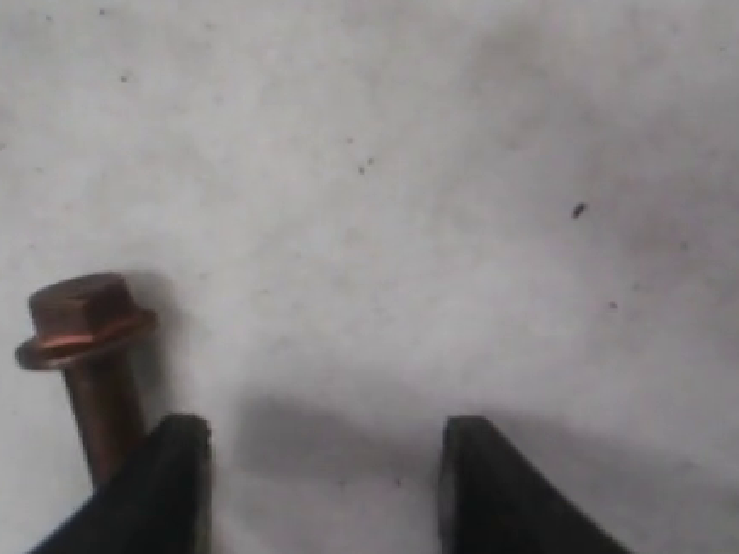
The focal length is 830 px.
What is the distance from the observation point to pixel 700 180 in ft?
0.390

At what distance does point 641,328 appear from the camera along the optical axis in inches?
4.90

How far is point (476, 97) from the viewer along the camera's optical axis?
0.395ft

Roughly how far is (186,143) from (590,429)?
2.96 inches

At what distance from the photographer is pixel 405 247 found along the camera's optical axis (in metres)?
0.126

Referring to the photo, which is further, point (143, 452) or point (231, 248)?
point (231, 248)

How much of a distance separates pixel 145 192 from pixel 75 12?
29 millimetres

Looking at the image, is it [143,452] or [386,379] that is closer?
[143,452]

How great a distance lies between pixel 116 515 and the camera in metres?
0.087

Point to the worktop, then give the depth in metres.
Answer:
[549,130], 0.120 metres

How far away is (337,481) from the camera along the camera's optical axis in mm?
136

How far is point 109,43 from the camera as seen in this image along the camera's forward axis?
4.94 inches

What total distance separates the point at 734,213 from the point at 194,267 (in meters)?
0.080

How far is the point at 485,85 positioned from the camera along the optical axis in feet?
0.393

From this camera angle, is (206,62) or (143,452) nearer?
(143,452)

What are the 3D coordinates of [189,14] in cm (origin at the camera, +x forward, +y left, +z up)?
(12.3, 2.7, 3.9)

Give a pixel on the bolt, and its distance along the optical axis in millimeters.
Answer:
(89, 344), 117 millimeters

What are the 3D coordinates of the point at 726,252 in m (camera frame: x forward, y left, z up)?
(0.121, -0.050, 0.004)

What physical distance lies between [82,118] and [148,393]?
0.046m
